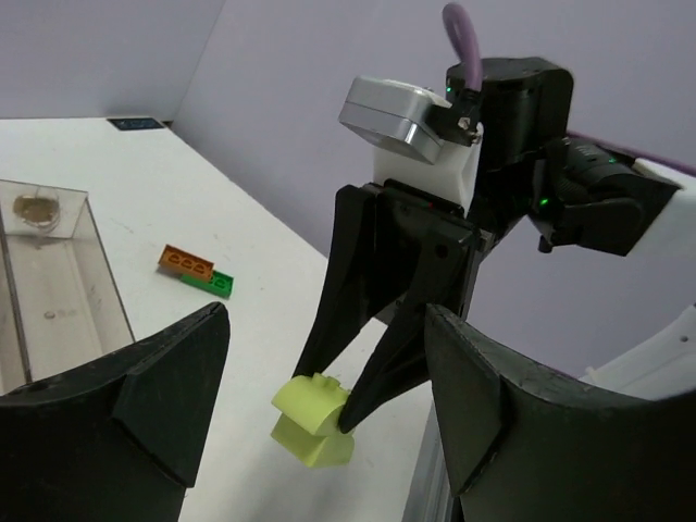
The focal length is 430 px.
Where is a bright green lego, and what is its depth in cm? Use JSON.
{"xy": [221, 283], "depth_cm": 55.2}
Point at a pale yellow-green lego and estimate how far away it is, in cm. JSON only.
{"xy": [310, 402], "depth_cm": 22.3}
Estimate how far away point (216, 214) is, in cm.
68.2
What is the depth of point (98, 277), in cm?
41.7
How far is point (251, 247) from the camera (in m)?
0.668
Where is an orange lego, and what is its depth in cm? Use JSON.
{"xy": [179, 261], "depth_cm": 52.6}
